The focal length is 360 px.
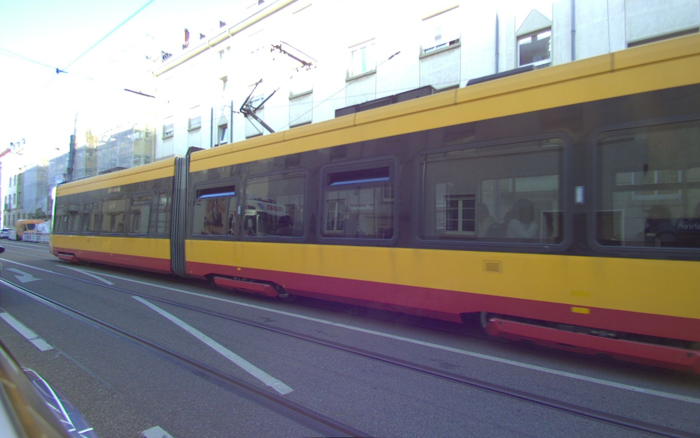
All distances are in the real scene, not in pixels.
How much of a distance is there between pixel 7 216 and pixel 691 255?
91850 mm

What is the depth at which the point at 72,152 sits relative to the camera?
38.3 metres

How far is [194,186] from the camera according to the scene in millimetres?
8795

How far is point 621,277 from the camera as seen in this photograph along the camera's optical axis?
3.56 m

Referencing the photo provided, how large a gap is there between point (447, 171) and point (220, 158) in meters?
5.27

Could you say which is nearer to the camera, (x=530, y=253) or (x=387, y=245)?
(x=530, y=253)

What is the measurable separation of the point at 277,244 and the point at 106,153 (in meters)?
34.2

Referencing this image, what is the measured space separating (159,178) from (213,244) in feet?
10.8

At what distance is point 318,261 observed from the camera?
608 centimetres

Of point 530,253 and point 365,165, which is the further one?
point 365,165

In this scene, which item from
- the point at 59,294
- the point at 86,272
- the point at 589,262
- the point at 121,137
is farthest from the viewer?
the point at 121,137

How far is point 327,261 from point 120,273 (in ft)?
32.1

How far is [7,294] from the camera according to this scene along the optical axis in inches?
319

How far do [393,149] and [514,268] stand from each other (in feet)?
7.34

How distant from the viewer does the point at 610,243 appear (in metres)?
3.65

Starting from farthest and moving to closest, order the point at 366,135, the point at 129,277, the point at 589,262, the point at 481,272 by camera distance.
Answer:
the point at 129,277 > the point at 366,135 > the point at 481,272 > the point at 589,262

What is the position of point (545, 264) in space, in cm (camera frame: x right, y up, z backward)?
(220, -50, -398)

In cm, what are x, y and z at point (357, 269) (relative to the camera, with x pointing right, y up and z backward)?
(19, -76, -557)

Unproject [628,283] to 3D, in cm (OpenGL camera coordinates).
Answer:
(275, -62, -352)

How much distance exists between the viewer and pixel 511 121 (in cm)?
419

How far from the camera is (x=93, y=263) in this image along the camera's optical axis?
42.3ft

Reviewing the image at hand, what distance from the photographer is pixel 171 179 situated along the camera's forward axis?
9.60 meters

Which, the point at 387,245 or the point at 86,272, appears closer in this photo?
the point at 387,245
